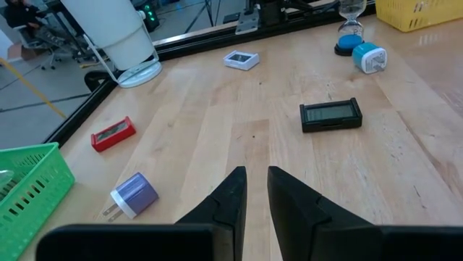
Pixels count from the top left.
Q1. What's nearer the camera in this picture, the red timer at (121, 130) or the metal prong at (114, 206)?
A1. the metal prong

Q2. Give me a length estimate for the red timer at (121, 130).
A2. approximately 64 millimeters

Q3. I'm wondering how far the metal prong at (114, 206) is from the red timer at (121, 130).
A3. approximately 138 millimeters

